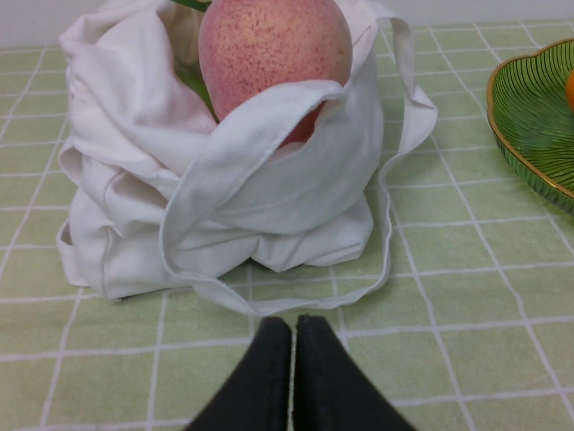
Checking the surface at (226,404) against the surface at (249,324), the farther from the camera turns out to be the surface at (249,324).
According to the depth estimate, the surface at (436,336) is twenty-eight centimetres from the camera.
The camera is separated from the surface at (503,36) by fifty-four centimetres.
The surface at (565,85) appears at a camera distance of forty centimetres.
